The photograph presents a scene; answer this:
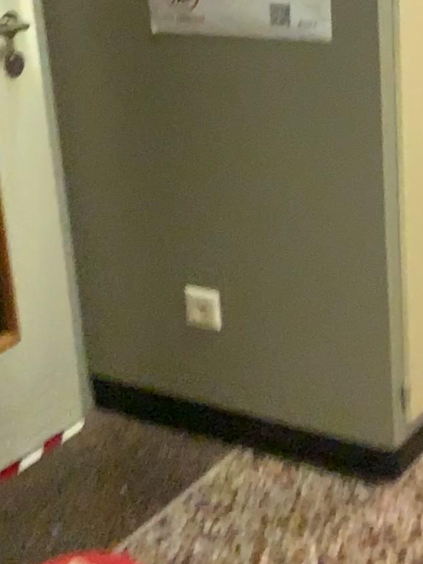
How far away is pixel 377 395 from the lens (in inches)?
87.0

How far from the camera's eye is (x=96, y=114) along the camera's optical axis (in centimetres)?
233

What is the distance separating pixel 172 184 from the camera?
2.28 m

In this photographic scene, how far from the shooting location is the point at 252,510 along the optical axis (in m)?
2.30

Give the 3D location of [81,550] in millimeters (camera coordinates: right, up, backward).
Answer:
(-255, -529, -2230)

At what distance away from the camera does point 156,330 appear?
97.4 inches

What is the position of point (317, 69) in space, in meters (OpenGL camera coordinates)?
(0.20, 0.40, -1.97)

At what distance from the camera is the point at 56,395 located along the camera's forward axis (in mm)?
2599

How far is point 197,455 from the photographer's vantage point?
2.50 meters

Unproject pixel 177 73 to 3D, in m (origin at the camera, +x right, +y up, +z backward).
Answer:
(-0.07, 0.42, -2.16)

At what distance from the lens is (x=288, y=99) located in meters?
2.04

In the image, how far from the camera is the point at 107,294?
2.52 meters
